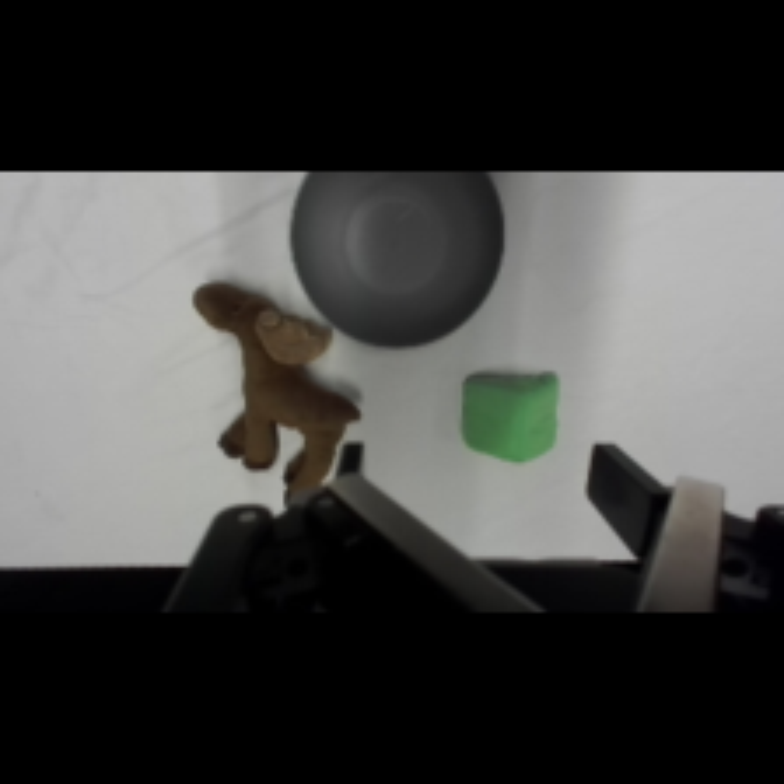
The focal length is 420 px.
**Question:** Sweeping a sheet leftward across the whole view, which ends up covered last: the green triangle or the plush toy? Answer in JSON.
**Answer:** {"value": "the plush toy"}

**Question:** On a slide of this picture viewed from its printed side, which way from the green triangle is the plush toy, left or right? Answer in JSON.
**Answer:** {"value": "left"}

